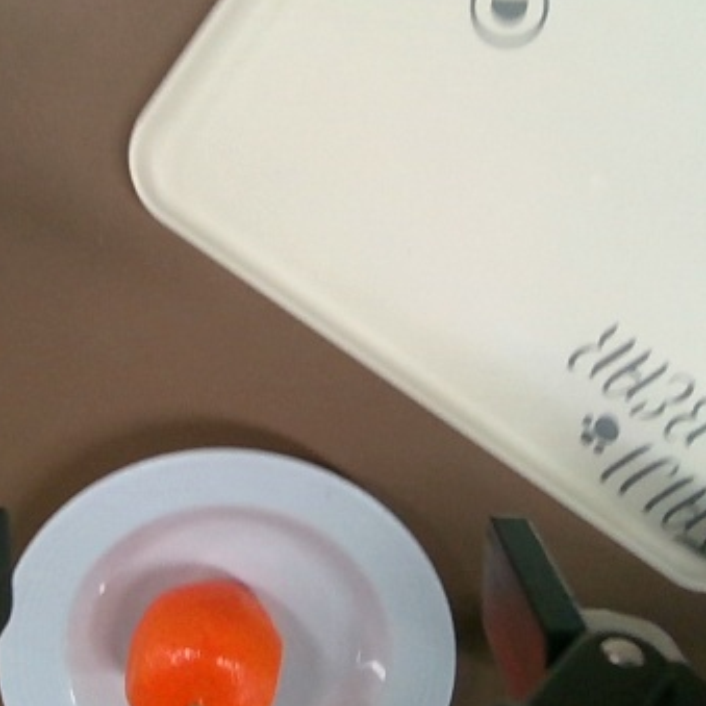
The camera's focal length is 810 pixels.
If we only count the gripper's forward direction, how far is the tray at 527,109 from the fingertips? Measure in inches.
8.5in ahead.
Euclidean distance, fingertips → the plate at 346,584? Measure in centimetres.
About 25.8cm straight-line.
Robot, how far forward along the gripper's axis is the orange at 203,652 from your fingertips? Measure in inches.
7.5in along the approach axis.
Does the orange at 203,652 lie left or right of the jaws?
I'd say left.
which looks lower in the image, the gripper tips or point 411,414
In the image, the gripper tips appear lower than point 411,414.
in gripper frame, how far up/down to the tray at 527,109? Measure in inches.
You'd move 4.3in up.
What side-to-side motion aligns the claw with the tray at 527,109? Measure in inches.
Probably 4.5in to the right.
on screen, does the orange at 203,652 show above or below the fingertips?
The orange at 203,652 appears below the fingertips in the shot.
